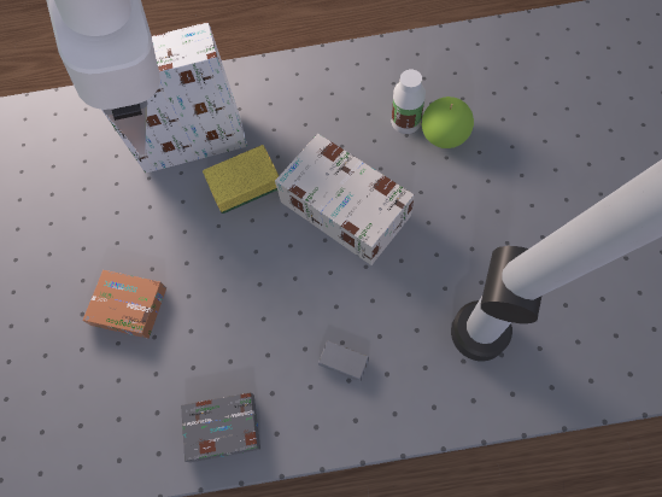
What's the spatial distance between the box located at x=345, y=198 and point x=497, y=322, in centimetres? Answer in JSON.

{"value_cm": 25.7}

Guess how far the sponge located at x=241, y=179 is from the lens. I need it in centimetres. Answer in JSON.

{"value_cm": 82.6}

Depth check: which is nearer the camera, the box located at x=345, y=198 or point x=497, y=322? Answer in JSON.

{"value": "point x=497, y=322"}

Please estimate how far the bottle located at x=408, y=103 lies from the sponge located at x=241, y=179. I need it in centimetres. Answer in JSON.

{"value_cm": 25.7}

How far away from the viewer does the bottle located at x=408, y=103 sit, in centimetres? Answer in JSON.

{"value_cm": 81.1}

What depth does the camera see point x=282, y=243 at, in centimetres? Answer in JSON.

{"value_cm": 82.1}

